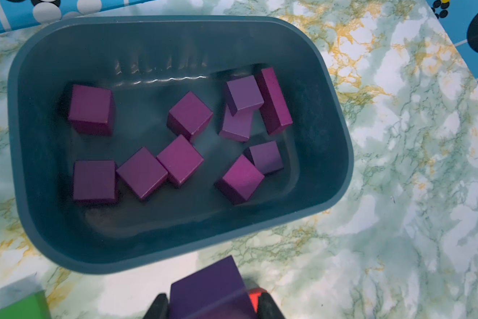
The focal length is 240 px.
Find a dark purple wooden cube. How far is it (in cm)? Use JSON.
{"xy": [212, 314], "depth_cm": 8.8}
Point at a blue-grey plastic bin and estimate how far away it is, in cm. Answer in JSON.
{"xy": [149, 57], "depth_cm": 21.6}
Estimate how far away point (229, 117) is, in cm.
24.1
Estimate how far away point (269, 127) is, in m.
0.256
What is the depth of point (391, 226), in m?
0.281
